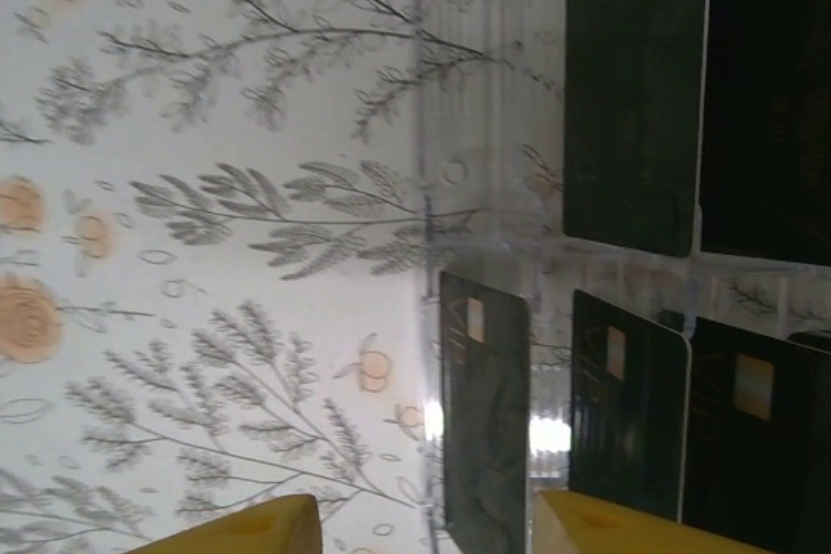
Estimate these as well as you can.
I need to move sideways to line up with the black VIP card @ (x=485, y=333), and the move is 16mm to the right.
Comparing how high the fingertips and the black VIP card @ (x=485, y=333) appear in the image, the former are lower.
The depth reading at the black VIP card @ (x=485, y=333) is 153mm.
